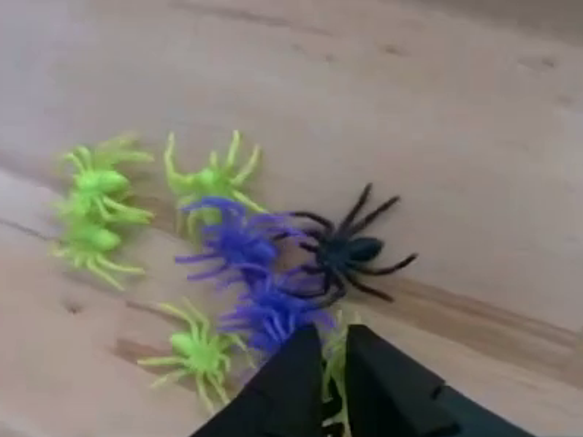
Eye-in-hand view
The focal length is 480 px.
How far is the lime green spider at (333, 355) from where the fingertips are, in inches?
0.5 in
